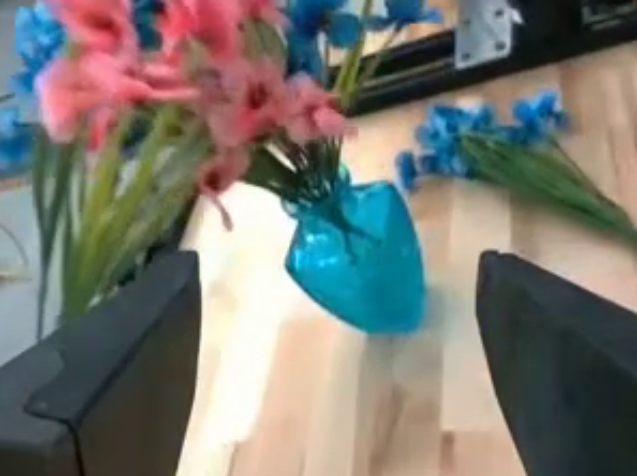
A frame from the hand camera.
1. What would you say the width of the teal vase at pixel x=354, y=266 is?
9.0 centimeters
